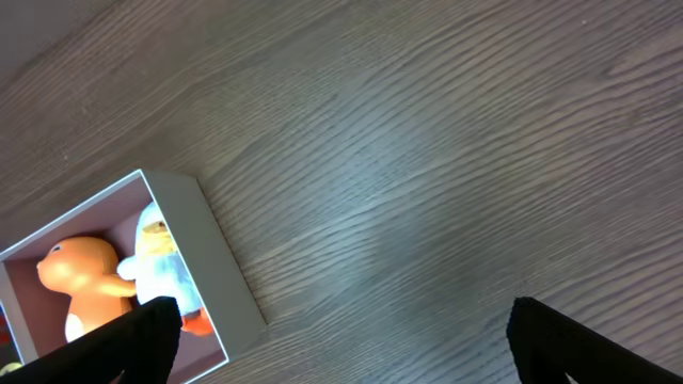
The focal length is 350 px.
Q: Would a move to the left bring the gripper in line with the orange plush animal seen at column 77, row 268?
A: Yes.
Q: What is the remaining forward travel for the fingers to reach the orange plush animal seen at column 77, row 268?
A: 22.0 cm.
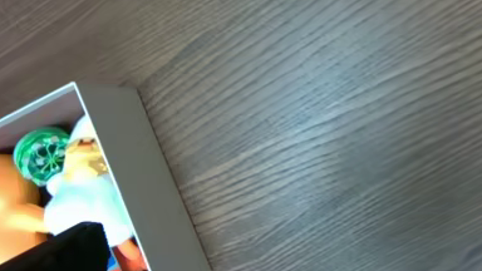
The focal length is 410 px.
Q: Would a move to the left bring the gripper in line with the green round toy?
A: Yes.
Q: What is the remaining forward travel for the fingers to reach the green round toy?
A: 24.6 cm.
